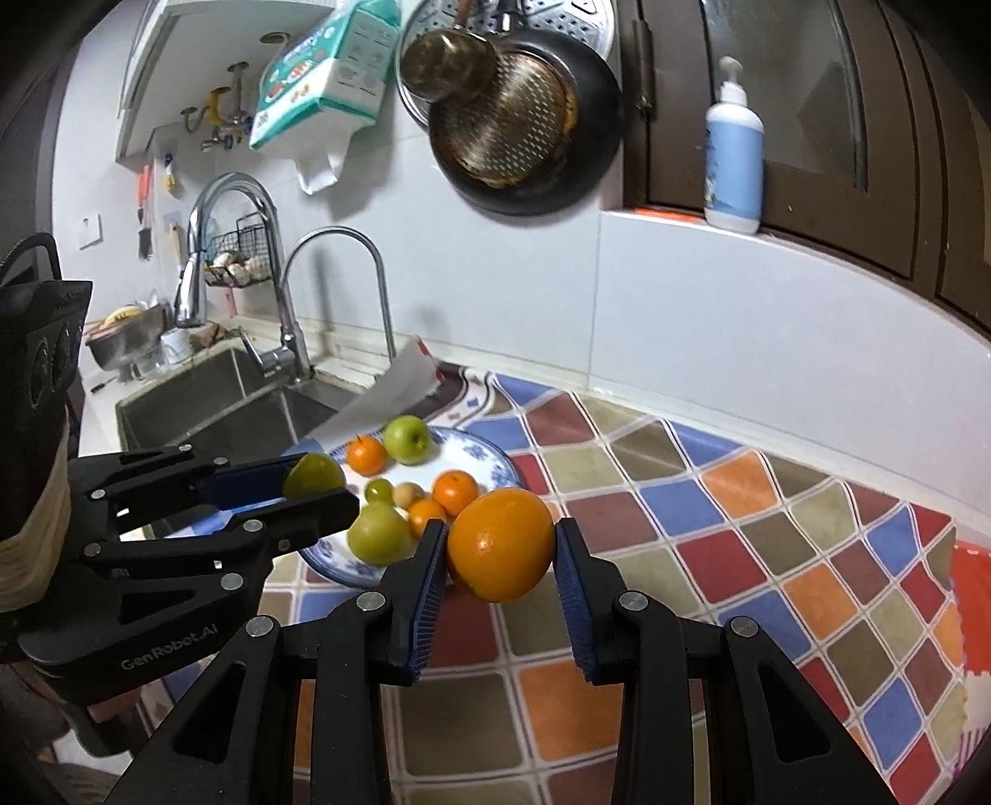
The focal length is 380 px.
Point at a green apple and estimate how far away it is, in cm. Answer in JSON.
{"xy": [407, 439], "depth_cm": 36.8}
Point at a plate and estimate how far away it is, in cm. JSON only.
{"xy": [456, 448], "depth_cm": 40.3}
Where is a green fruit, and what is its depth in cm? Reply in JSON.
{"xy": [379, 537], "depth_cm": 25.9}
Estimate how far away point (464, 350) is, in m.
0.514
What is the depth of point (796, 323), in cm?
27.4
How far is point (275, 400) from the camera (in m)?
0.575
